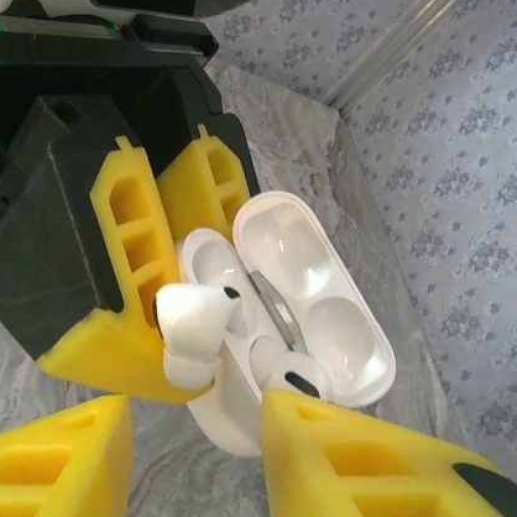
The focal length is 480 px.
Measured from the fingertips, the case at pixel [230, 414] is 0.5 inches away.
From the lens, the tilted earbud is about 3.7 inches away.
